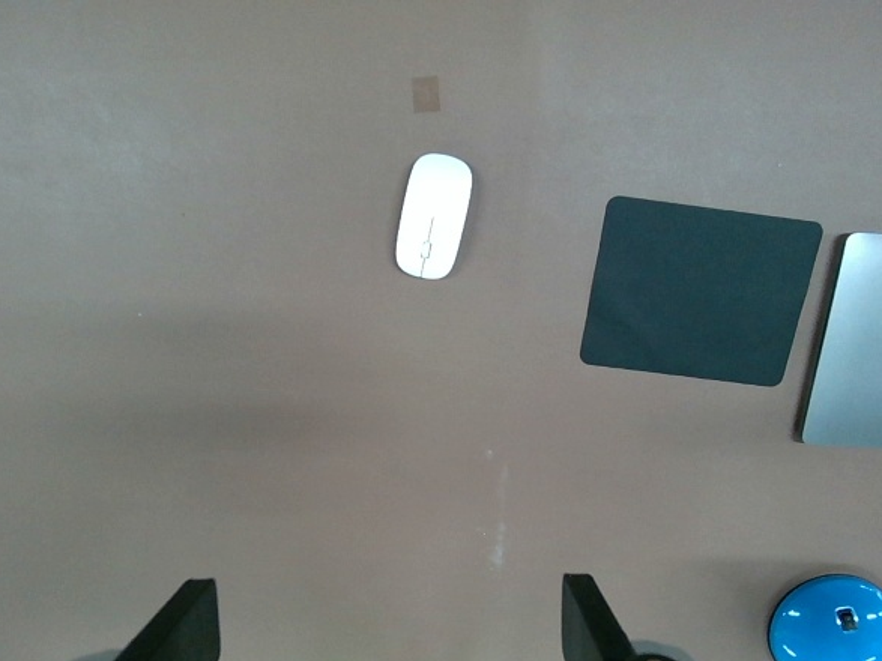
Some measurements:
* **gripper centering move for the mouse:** 2.0 cm right, 20.0 cm up
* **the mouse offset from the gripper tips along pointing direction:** 38.5 cm
